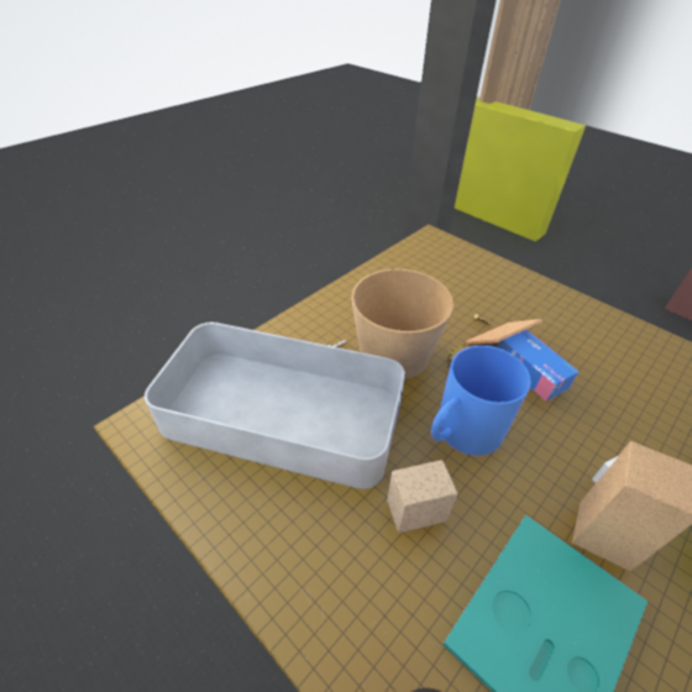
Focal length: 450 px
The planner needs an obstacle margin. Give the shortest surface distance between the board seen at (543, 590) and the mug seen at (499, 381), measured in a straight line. 9.1 cm.
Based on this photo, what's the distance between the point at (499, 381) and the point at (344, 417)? 21.9 cm.
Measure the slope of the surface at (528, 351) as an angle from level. 1 degree.
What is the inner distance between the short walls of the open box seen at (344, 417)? 31.2 cm.
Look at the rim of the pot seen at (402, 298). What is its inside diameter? 14.0 cm.
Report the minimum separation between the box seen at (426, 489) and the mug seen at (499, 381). 4.6 cm.
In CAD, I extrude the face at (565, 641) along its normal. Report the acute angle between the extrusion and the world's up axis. 0 degrees.
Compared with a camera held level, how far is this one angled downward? 45 degrees.
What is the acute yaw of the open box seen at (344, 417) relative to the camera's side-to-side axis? 15 degrees.
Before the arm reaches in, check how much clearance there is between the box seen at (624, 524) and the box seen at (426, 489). 14.3 cm.
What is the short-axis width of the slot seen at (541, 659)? 1.1 cm.
